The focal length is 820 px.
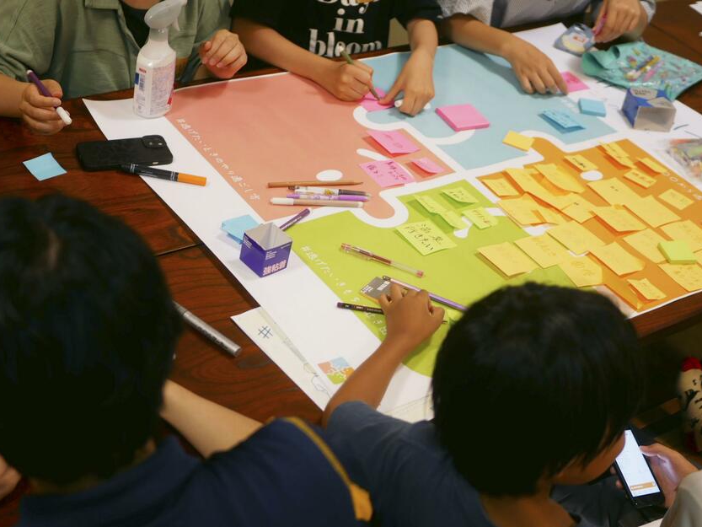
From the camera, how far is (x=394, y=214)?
4.60 feet

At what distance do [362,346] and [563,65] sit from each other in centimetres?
111

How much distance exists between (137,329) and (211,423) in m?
0.39

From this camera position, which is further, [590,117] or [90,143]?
[590,117]

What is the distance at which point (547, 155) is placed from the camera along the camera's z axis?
1631 millimetres

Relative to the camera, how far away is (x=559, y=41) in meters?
2.03

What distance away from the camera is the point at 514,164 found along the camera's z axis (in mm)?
1587

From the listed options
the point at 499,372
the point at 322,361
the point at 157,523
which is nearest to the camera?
the point at 157,523

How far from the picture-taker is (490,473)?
0.86m

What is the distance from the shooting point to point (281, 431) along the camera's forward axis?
2.29ft

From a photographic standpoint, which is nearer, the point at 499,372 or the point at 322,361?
the point at 499,372

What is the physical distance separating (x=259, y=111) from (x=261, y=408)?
723 millimetres

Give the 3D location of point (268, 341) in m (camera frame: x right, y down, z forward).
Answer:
(-0.11, 0.11, 1.13)

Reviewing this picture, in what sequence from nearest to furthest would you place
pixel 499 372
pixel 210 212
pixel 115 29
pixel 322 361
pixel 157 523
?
pixel 157 523
pixel 499 372
pixel 322 361
pixel 210 212
pixel 115 29

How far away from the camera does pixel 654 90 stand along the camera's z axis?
1843 mm

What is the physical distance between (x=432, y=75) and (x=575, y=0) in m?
0.58

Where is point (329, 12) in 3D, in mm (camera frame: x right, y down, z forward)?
(-50, -575, 1879)

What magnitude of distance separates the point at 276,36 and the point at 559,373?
1196 millimetres

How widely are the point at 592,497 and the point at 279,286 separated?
577mm

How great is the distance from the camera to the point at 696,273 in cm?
141

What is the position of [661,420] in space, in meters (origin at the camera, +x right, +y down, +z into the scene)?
(0.78, 0.40, 2.09)

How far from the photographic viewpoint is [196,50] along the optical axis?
68.7 inches
